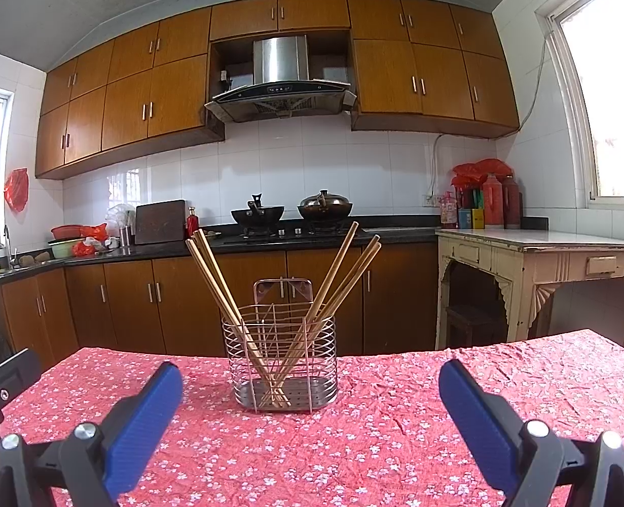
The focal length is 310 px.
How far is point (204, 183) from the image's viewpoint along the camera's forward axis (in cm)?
204.5

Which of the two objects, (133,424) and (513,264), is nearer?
(133,424)

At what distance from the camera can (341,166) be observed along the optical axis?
2015 mm

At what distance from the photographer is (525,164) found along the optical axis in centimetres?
161.7

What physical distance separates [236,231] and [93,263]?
966 millimetres

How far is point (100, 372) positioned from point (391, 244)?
4.393 ft

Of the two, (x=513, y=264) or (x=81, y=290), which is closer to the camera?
(x=513, y=264)

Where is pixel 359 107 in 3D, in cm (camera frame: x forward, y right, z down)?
(162.6, 26.8, -83.6)

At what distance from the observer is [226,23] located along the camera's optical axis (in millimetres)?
1558

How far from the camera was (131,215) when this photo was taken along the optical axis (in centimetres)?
203.6

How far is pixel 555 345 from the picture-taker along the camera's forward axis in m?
0.473

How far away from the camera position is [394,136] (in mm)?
1986

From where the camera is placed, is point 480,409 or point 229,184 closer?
point 480,409

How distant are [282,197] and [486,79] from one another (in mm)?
1606

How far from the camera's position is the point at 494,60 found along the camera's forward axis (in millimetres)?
1543

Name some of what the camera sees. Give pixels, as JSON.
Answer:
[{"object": "wire holder", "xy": [280, 360]}]

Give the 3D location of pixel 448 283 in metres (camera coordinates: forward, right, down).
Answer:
(1.411, 0.663, 0.136)

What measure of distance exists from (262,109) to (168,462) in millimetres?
1898
